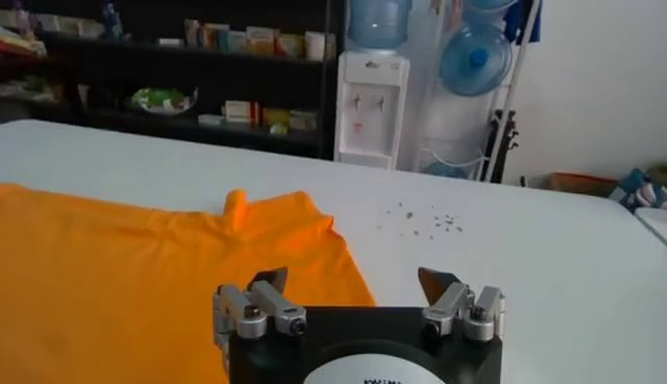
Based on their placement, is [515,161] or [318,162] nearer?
[318,162]

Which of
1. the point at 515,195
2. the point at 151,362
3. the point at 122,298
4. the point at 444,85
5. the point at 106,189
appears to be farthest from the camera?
the point at 444,85

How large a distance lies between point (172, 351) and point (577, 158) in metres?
2.10

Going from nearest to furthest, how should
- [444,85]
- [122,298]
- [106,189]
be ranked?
[122,298] → [106,189] → [444,85]

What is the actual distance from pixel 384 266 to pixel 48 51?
7.411 ft

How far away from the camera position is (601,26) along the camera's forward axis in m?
1.52

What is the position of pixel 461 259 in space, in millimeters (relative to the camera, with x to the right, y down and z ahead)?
(148, 79, 406)

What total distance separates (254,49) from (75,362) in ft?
5.65

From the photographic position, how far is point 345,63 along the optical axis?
142.0 cm

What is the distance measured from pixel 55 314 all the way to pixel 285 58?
4.851 feet

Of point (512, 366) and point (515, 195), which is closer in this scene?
point (512, 366)

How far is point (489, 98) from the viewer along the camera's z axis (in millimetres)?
1717

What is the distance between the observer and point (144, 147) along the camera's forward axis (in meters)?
0.65

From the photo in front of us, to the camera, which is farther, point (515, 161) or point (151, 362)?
point (515, 161)

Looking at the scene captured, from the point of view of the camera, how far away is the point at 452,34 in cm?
140.7

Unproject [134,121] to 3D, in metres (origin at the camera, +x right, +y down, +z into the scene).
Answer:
(-1.096, -0.387, 1.834)

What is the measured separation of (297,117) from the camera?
185.0 centimetres

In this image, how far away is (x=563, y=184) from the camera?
181.1 cm

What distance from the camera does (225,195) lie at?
1.675ft

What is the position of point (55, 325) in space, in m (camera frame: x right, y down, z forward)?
(-0.245, 0.115, 0.295)

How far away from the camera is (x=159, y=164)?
59.1cm

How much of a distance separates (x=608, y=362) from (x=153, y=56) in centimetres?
230.4

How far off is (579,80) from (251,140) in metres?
1.73
